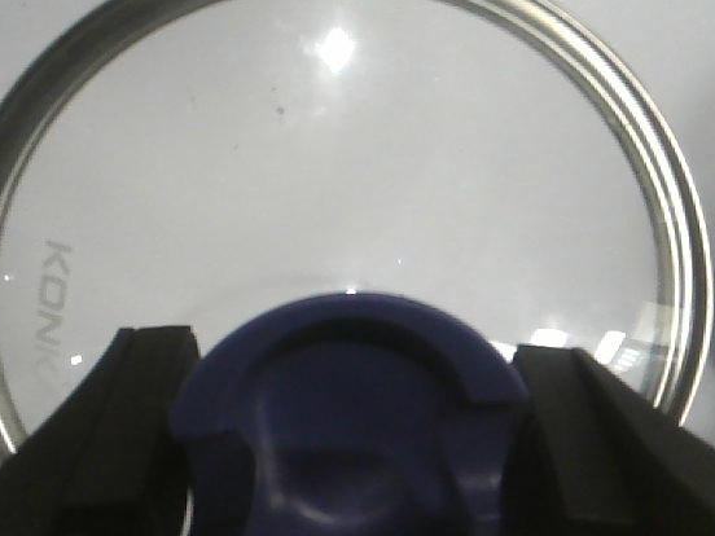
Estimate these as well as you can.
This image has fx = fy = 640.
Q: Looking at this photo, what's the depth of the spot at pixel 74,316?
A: 29.0 cm.
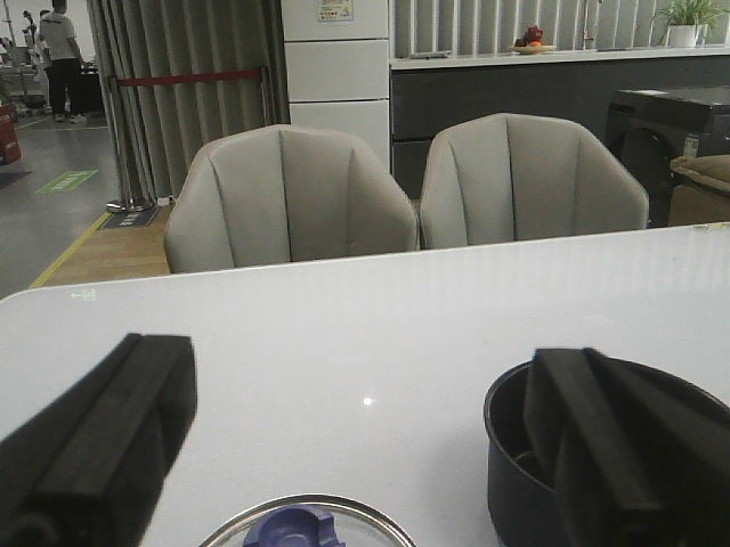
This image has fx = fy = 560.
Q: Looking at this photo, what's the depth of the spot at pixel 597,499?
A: 8.4 cm.
